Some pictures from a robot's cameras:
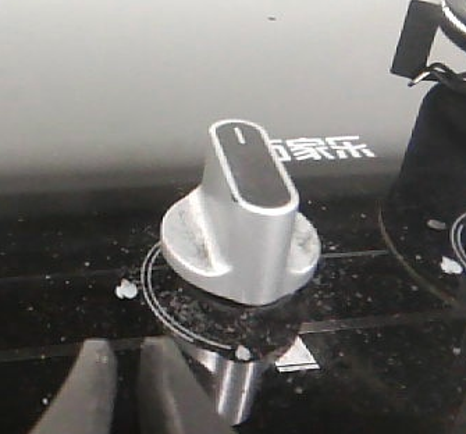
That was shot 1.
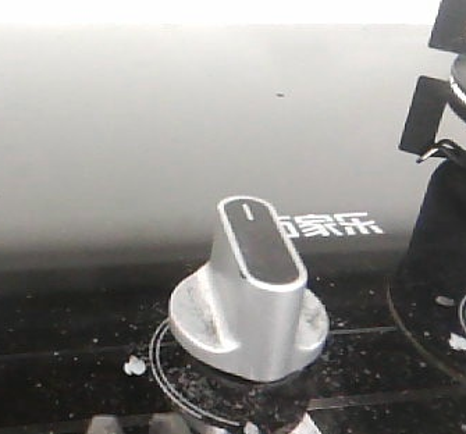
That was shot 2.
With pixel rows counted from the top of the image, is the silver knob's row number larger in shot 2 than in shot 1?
yes
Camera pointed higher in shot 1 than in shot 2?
no
